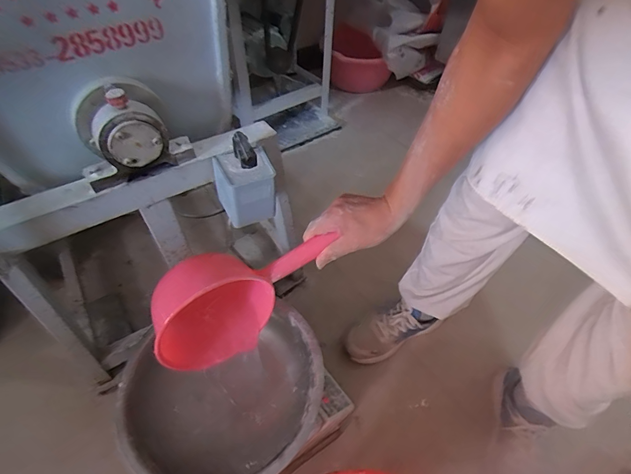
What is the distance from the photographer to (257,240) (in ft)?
3.74

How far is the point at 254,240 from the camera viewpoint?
1.13 m

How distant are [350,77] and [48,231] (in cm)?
160.3

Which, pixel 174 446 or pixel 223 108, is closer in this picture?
pixel 174 446

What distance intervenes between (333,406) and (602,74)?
665 millimetres

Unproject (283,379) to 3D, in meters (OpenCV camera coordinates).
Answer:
(-0.060, 0.267, 0.654)

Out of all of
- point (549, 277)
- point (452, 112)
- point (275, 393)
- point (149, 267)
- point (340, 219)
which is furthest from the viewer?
point (149, 267)

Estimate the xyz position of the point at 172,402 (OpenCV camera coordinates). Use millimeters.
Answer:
(-245, 283, 596)

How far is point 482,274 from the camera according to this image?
2.382ft

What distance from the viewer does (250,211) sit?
0.60 metres

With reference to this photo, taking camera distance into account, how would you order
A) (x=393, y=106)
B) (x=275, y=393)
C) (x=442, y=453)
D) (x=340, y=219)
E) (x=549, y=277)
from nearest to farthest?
(x=340, y=219), (x=275, y=393), (x=442, y=453), (x=549, y=277), (x=393, y=106)

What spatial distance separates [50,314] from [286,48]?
3.778ft

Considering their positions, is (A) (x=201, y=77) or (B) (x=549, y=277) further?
(B) (x=549, y=277)

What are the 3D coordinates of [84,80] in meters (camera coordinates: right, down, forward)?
(-0.318, -0.215, 0.480)

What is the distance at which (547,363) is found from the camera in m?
0.65

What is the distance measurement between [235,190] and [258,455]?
408 millimetres

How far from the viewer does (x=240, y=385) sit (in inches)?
25.08

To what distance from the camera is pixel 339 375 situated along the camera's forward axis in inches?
35.69

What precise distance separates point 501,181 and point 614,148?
0.13 meters

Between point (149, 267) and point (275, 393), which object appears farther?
point (149, 267)

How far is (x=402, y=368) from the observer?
87.4 centimetres

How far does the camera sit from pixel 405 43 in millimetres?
1681

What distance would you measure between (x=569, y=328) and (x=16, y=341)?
1238mm
